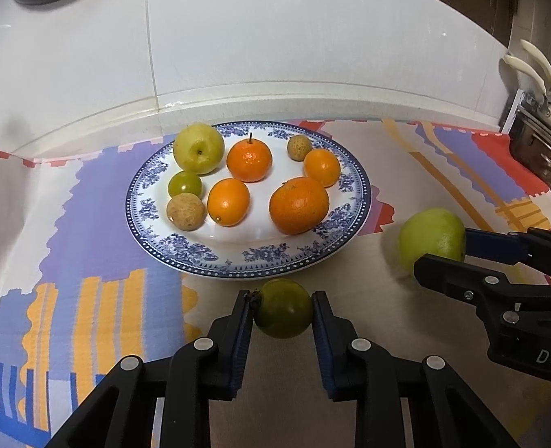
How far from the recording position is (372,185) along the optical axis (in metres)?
0.236

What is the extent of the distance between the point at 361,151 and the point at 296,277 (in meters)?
0.194

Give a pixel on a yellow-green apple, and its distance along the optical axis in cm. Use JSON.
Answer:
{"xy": [198, 148], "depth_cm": 20.7}

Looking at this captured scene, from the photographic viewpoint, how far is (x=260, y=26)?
0.738ft

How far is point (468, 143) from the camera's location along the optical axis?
351 mm

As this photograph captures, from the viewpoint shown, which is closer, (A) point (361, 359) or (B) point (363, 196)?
(A) point (361, 359)

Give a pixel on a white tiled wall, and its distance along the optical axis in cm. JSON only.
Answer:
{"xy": [284, 39], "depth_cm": 24.3}

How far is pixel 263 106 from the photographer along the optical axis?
0.291 metres

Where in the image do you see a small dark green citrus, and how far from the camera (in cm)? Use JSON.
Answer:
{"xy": [283, 307], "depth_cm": 10.1}

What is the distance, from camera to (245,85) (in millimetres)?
278

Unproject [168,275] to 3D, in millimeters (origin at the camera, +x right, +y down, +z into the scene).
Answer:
(-73, 34, 157)

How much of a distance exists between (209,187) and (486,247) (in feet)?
0.746

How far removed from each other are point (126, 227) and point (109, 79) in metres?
0.195

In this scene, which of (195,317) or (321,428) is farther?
(195,317)

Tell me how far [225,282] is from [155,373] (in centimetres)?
9.3

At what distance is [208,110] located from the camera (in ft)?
0.906

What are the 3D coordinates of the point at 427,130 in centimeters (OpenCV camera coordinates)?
(25.6, -16.2, 34.8)

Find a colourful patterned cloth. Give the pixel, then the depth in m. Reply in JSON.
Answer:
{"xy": [93, 251], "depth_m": 0.166}

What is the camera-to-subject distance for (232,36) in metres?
0.227

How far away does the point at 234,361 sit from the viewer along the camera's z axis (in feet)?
0.230

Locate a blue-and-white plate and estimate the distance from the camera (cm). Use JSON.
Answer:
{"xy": [171, 242], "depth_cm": 16.3}

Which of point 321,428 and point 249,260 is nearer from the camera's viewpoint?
point 321,428
